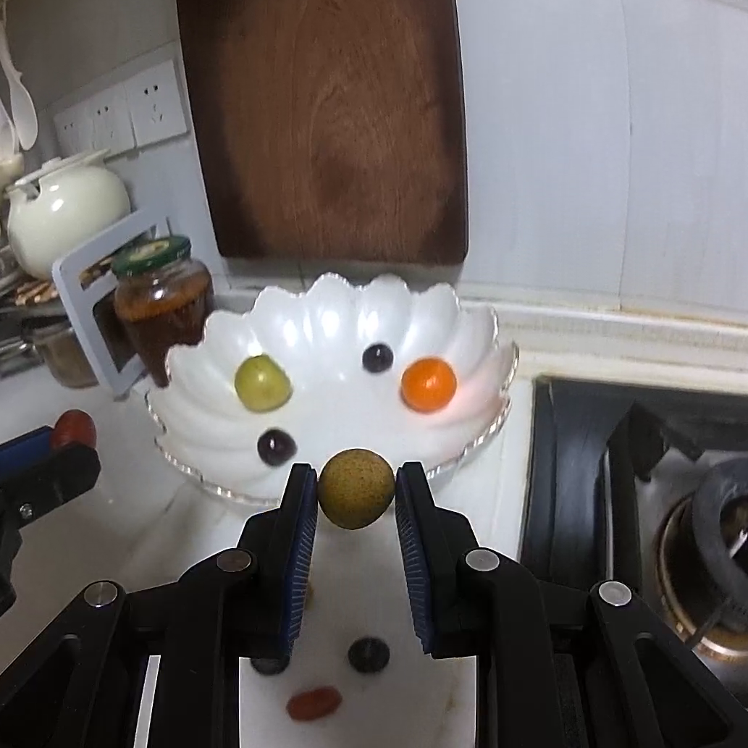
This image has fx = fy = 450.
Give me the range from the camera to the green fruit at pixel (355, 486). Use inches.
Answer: Approx. 4.6 inches
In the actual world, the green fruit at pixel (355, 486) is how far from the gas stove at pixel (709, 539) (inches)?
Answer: Approx. 8.4 inches
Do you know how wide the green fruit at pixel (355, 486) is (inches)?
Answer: Approx. 0.8 inches
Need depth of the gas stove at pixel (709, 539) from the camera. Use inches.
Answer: Approx. 6.8 inches
